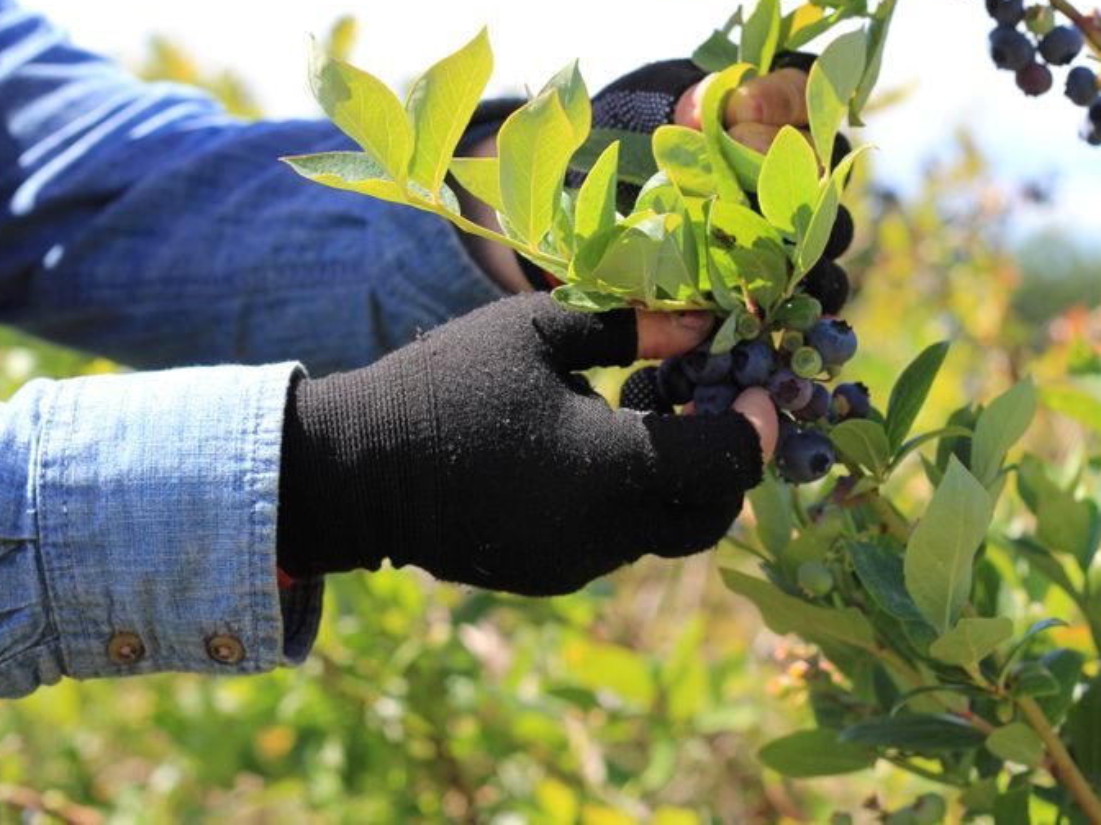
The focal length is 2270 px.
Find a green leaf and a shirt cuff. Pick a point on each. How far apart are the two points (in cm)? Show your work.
Green leaf: pixel (947, 547), depth ~ 69.5 cm
Shirt cuff: pixel (169, 524), depth ~ 74.7 cm
Difference in the image plane ~ 24.9 cm
Depth difference = 74.7 - 69.5 = 5.2 cm
Total distance = sqrt(difference in the image plane**2 + depth difference**2) = sqrt(24.9**2 + 5.2**2) = 25.4 cm
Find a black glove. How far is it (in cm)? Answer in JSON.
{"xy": [503, 459], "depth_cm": 71.2}
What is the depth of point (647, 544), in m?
0.720
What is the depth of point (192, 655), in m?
0.772
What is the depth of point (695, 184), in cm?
70.4
